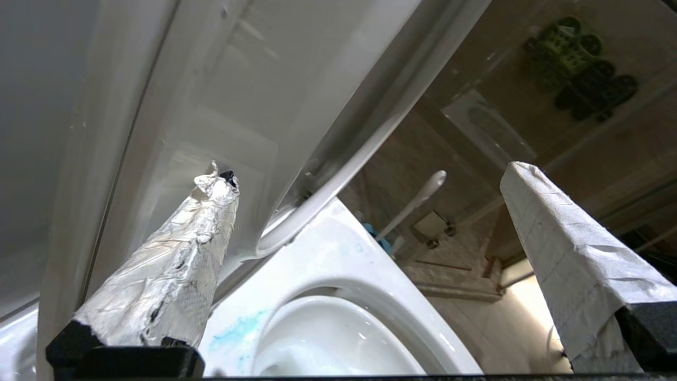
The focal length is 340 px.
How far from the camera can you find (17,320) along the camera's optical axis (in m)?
0.278

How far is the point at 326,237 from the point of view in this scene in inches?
20.32

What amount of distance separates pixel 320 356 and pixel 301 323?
69 mm

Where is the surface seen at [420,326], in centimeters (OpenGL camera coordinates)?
(12.3, -19.6, -51.5)

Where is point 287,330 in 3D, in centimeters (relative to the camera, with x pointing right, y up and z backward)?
(-7.8, -20.8, -53.0)

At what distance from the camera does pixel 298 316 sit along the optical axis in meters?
0.525

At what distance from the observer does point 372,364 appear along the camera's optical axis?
54.7 centimetres

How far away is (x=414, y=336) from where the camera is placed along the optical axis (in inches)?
20.25

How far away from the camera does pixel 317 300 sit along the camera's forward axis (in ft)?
1.718

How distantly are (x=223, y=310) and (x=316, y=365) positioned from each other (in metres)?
0.245

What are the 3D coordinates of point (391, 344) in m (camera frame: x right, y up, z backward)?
(0.083, -0.233, -0.537)

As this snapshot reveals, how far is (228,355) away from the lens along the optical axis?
0.349 metres

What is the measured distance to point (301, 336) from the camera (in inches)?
21.43

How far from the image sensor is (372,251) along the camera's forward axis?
0.553 metres
